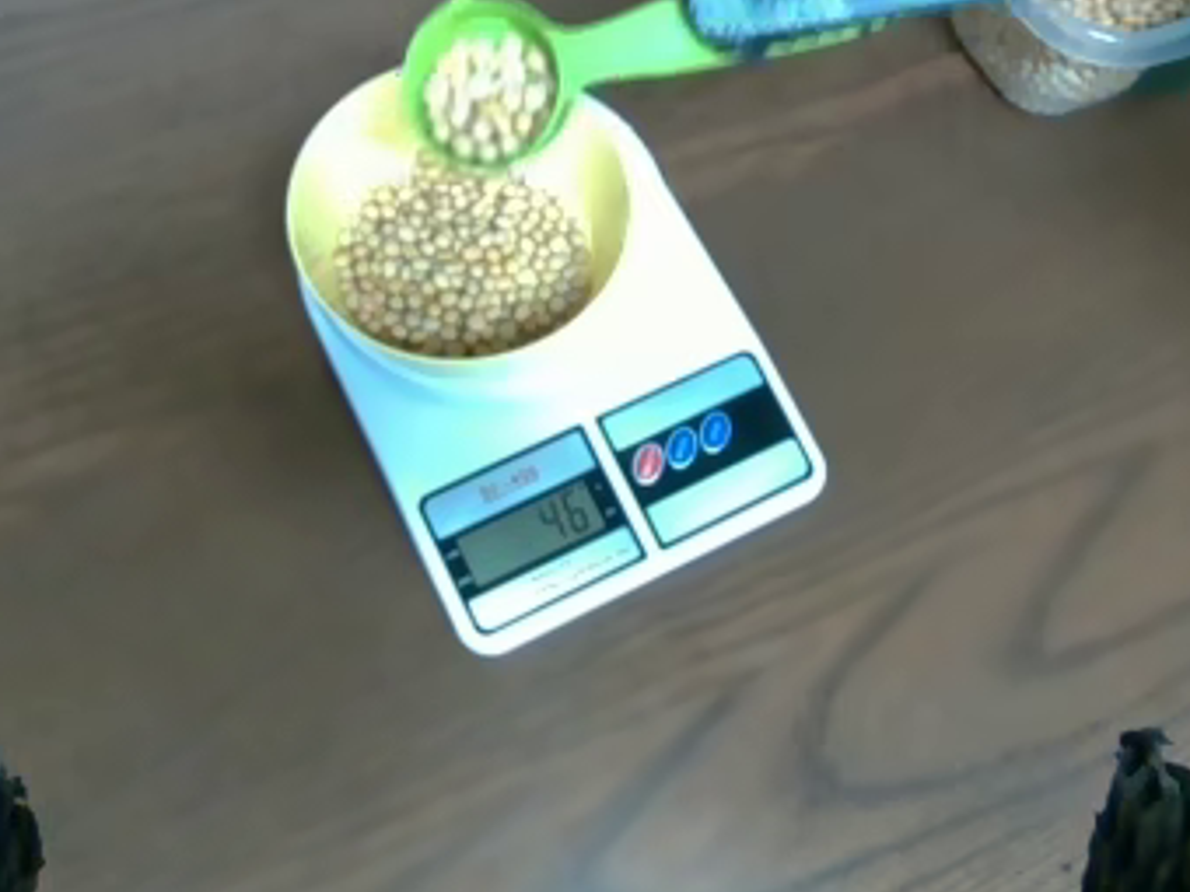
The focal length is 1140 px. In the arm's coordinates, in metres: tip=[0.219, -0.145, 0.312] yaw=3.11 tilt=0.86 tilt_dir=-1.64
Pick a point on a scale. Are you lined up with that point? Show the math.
Scale: at (561, 494)
Spot straight below the gripper: (518, 882)
Error right in the picture ≈ 0.011 m
Error up in the picture ≈ 0.132 m
Picture right, in the arm's axes = (cos(yaw), sin(yaw)) = (cos(3.11), sin(3.11)) = (-1.000, 0.032)
Picture up, in the arm's axes = (-sin(yaw), cos(yaw)) = (-0.032, -1.000)
Move = error right * picture right + error up * picture up = 0.011 * (-1.000, 0.032) + 0.132 * (-0.032, -1.000) = (-0.015, -0.132) m
Target = tip + move = (0.219, -0.145) + (-0.015, -0.132) = (0.204, -0.277) m
Length of the move = sqrt((-0.015)^2 + (-0.132)^2) = 0.133 m
Lined up (within 0.02 m)? 0.133 >= 0.02, so no
